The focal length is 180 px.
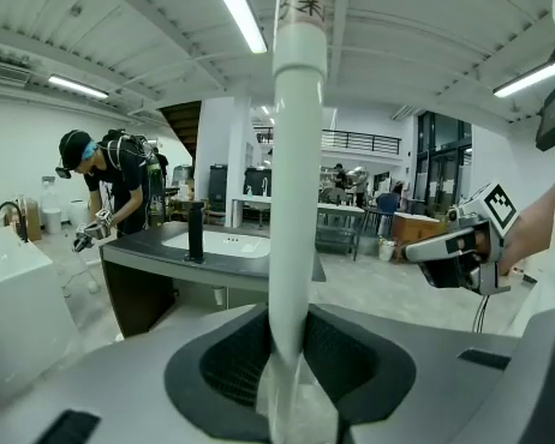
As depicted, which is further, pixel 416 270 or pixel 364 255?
pixel 364 255

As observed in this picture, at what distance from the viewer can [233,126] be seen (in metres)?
2.802

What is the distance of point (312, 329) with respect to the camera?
3.66 inches

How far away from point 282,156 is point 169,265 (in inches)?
23.37

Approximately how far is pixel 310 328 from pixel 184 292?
1233mm

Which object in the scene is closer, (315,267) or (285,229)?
(285,229)

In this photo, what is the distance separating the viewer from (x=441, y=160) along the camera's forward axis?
15.344 ft

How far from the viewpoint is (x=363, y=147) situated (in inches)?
251.58

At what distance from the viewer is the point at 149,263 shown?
0.533m

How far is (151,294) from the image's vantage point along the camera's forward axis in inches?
33.06

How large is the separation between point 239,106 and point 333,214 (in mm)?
2359

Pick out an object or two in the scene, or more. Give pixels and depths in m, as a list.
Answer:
- white broom handle (294,150): 0.070 m

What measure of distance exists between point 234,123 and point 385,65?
2.465 meters

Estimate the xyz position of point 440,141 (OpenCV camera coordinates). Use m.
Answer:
(5.533, -2.751, 4.590)

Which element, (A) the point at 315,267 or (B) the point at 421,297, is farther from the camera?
(B) the point at 421,297

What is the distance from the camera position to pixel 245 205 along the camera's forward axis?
10.406 feet

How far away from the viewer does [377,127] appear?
6132 millimetres

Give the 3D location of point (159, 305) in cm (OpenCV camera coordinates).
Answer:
(-67.9, 48.1, 89.5)
